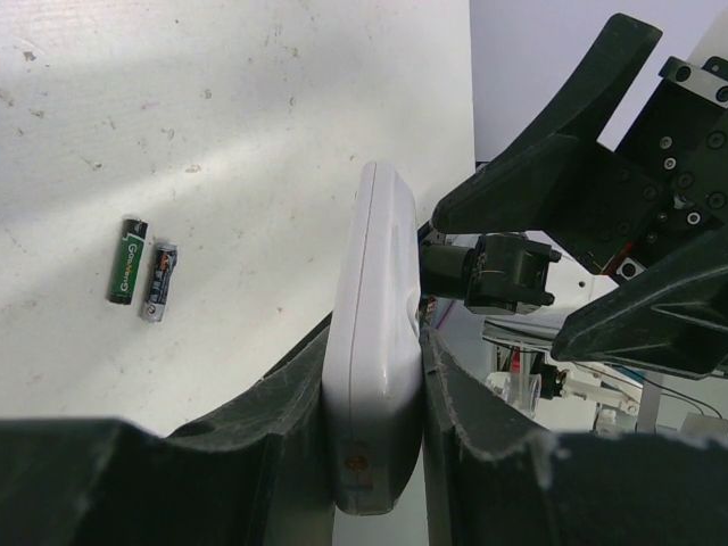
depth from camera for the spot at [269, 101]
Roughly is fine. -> Around 34cm
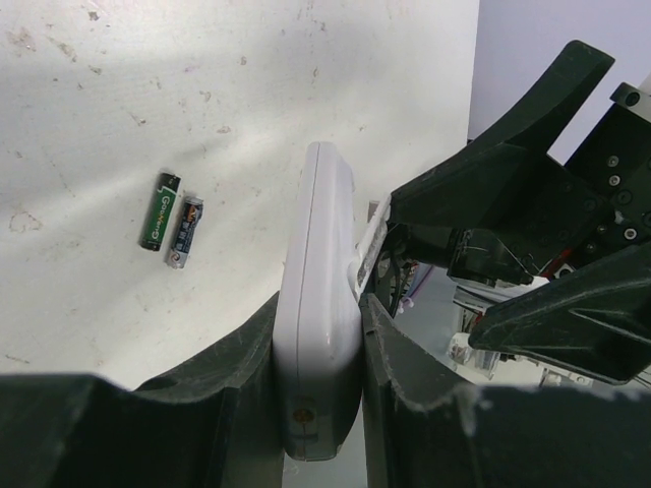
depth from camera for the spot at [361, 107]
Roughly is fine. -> Around 41cm
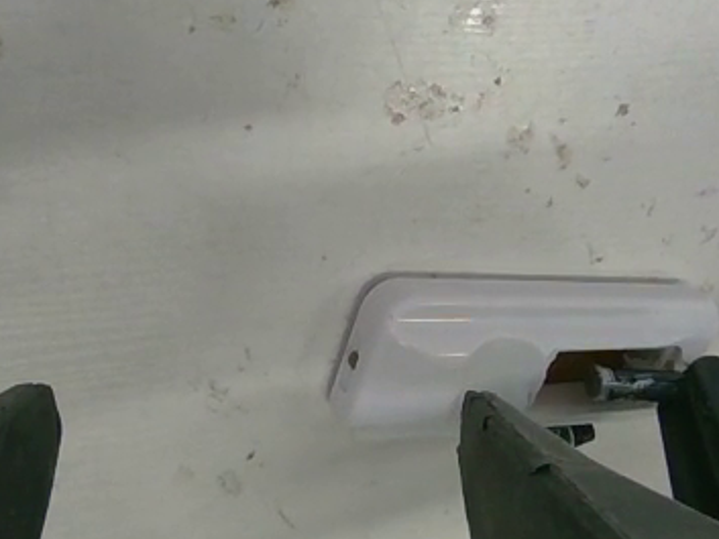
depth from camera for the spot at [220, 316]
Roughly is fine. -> Around 22cm
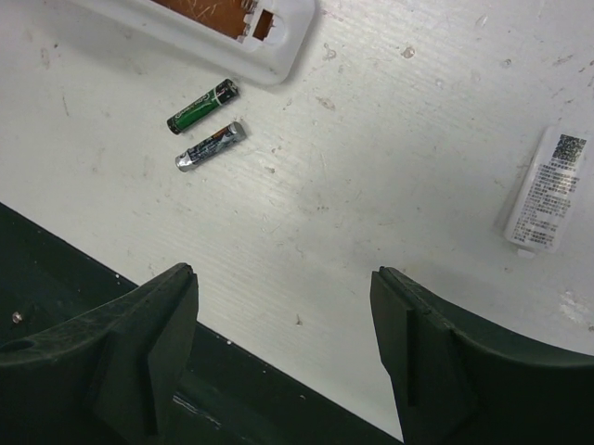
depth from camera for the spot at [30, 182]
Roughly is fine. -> Around 27cm
